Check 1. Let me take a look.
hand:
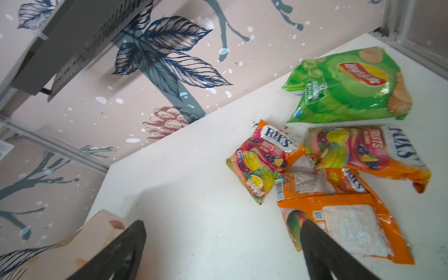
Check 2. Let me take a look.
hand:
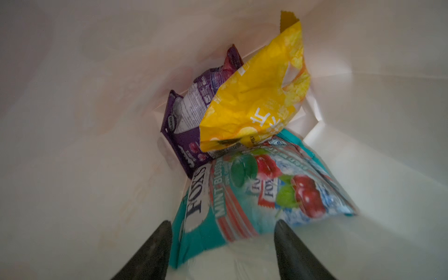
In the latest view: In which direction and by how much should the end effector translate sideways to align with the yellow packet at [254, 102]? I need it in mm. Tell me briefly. Something like 31 millimeters right.
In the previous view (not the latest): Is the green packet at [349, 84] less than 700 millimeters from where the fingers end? Yes
